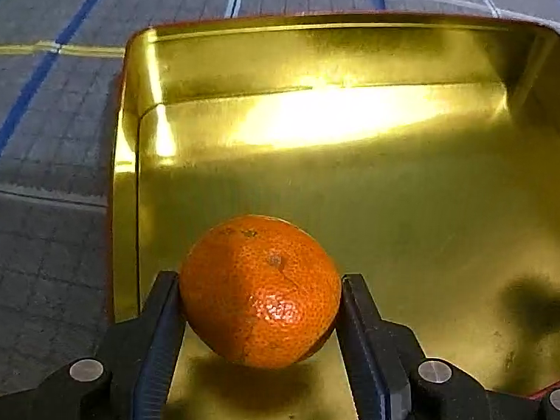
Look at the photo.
Question: Does the large orange mandarin at 257,284 fit in 2 cm of space side to side? Reply YES or NO.
Answer: NO

Question: What distance separates the large orange mandarin at 257,284 from the camera? A rough figure will do.
Answer: 10 cm

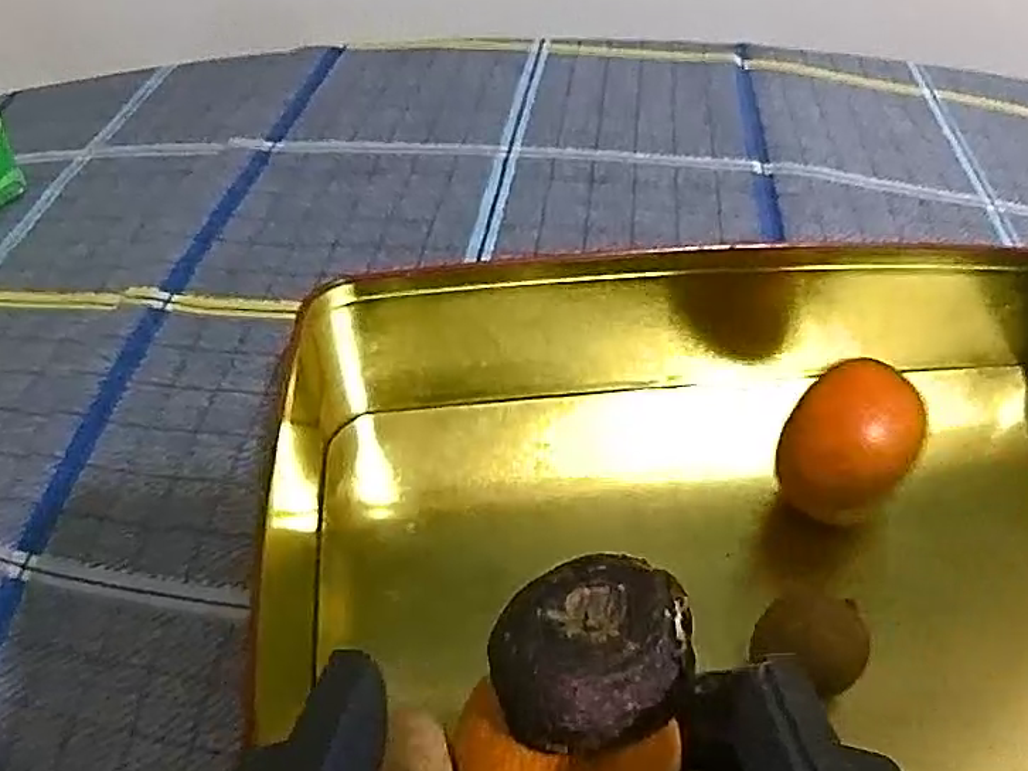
Question: Does the dark wrinkled fruit at 591,652 fit in 1.8 cm of space side to side? Reply YES or NO.
Answer: NO

Question: What distance separates the dark wrinkled fruit at 591,652 from the camera? A rough figure will do.
Answer: 13 cm

